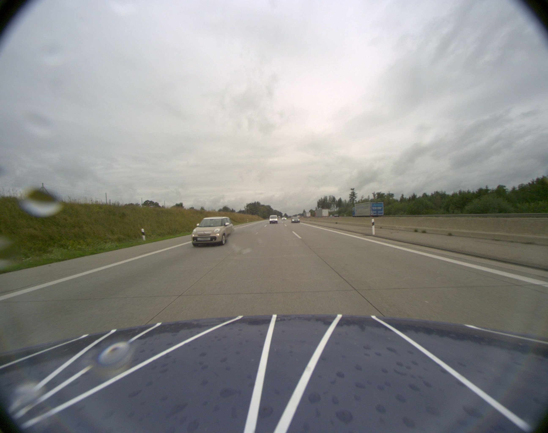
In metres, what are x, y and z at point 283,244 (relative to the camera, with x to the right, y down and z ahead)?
(0.47, 1.49, 11.06)

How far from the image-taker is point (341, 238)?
42.8ft

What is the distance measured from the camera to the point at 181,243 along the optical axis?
1312 centimetres

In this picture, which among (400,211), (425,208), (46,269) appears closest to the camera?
(46,269)

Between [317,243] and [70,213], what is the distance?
716 inches

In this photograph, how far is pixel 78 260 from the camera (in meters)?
8.52

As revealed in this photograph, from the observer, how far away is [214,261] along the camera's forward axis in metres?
7.51

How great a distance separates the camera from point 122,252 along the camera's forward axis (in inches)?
414

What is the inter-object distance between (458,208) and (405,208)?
16719 mm

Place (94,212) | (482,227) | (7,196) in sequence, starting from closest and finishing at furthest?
(482,227), (7,196), (94,212)

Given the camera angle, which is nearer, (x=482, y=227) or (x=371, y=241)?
(x=482, y=227)

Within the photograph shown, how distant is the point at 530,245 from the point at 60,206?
26022 millimetres

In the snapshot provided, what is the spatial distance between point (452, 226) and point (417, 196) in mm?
84932

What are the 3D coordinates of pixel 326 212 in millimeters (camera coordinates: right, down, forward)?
(20263, -2405, 75846)

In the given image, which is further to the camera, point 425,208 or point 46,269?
point 425,208

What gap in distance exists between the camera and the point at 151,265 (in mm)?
7102

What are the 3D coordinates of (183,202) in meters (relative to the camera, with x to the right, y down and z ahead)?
(-22.26, -3.93, 46.84)

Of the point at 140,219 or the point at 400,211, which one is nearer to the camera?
the point at 140,219

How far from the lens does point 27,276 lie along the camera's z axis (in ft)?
20.5

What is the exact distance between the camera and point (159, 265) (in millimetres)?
7112

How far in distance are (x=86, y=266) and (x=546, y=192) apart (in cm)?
8077

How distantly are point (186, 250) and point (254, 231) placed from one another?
39.3 feet

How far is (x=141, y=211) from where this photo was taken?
2269 centimetres
